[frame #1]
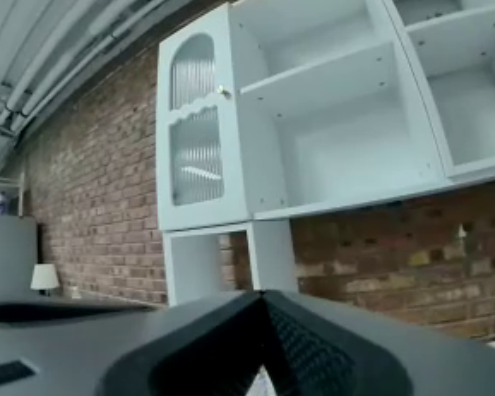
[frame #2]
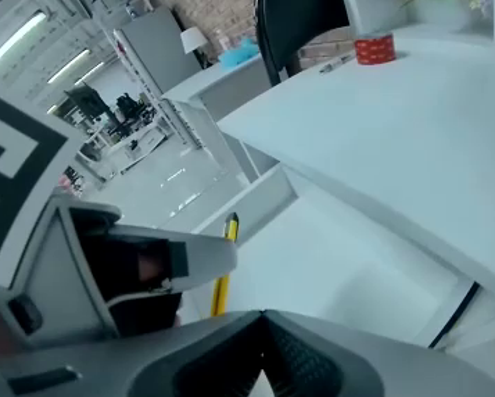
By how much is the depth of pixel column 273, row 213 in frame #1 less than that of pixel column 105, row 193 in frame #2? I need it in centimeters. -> 245.1 cm.
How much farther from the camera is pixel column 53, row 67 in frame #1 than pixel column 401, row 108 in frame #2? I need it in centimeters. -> 139.2 cm.
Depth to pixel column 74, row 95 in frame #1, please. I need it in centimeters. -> 190.3 cm.
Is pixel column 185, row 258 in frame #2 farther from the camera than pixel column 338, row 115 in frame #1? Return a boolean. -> False
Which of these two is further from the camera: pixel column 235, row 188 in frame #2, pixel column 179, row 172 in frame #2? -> Pixel column 179, row 172 in frame #2.
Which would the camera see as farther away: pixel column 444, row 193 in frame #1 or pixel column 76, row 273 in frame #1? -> Pixel column 76, row 273 in frame #1.
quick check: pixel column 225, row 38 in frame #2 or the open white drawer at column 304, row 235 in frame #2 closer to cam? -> The open white drawer at column 304, row 235 in frame #2.
